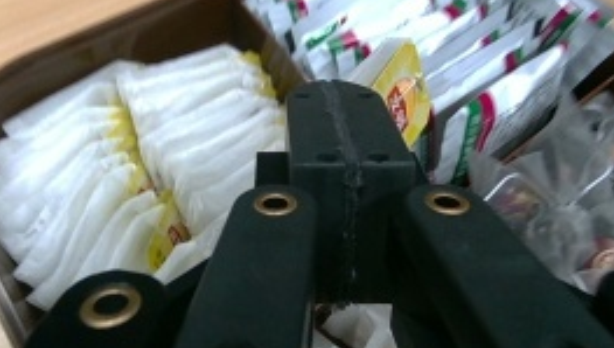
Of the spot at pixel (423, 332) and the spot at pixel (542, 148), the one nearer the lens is the spot at pixel (423, 332).
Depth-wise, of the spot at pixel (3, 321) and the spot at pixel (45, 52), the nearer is the spot at pixel (3, 321).
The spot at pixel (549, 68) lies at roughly 20.1 cm from the camera.
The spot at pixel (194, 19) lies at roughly 21.0 cm from the camera.
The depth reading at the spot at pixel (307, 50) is 20.5 cm.
